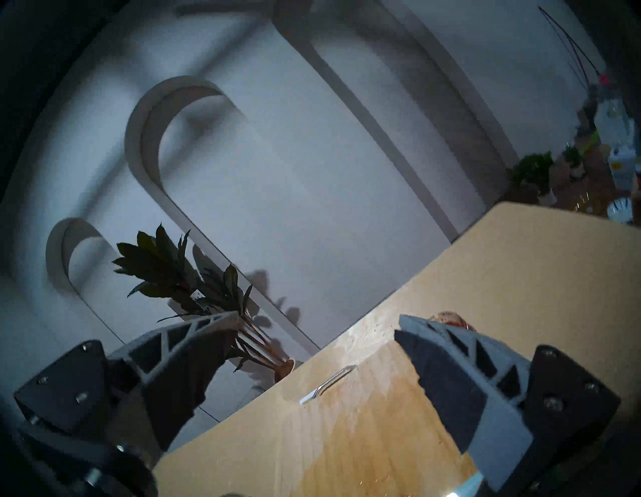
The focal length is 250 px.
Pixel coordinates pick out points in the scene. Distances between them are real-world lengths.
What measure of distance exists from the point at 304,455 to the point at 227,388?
83.93 inches

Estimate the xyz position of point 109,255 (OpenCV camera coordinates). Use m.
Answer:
(-1.665, 0.053, 1.741)

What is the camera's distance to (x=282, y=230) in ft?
5.795

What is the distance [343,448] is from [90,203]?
2.099 metres

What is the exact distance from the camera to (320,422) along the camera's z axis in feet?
1.111

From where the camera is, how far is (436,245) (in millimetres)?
1650

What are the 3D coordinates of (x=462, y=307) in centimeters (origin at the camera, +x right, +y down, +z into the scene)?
(21.4, 8.7, 34.4)

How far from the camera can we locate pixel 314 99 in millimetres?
1407

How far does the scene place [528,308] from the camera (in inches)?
10.24

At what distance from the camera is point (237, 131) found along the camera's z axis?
160.3cm

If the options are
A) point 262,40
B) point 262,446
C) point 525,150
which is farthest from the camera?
point 525,150

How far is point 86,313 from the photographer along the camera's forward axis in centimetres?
176.3

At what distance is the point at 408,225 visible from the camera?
1610mm

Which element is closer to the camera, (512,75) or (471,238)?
(471,238)

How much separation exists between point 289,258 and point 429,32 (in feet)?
6.025

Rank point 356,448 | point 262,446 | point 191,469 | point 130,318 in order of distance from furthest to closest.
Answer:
point 130,318 > point 191,469 > point 262,446 > point 356,448

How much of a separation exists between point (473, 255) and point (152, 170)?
1.994 meters

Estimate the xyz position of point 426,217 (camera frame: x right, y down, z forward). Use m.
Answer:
(0.730, -0.211, 1.602)

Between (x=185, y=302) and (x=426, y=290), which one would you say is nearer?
(x=426, y=290)

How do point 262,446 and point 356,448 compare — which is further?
point 262,446

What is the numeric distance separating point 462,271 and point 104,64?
2.348m

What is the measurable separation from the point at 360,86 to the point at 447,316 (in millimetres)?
1792

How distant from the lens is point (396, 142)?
1.664 meters
